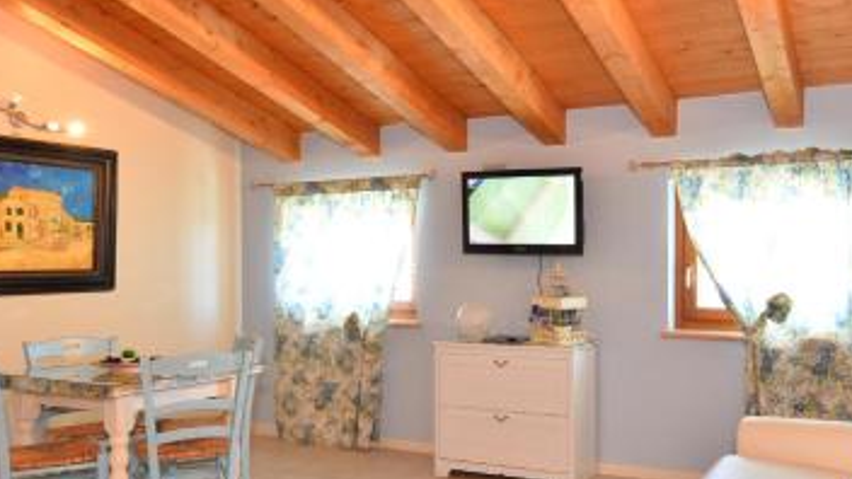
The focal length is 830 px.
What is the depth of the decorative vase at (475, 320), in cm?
489.5
